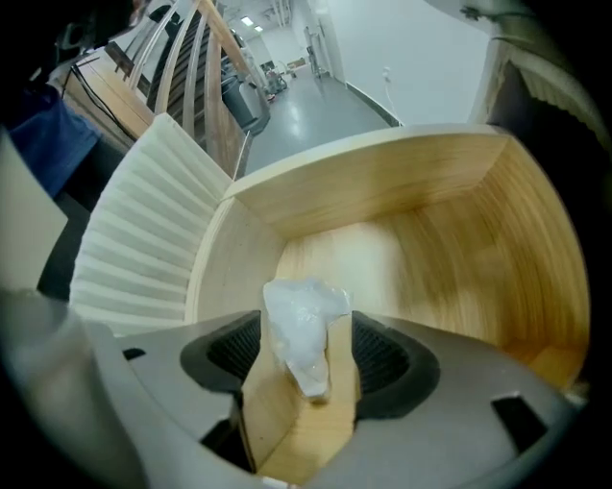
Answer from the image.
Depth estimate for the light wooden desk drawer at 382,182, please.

The light wooden desk drawer at 382,182 sits about 110 mm away.

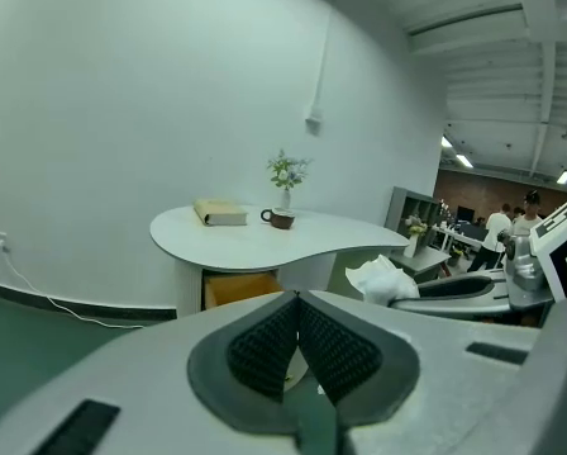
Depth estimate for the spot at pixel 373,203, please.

The spot at pixel 373,203 sits about 1475 mm away.

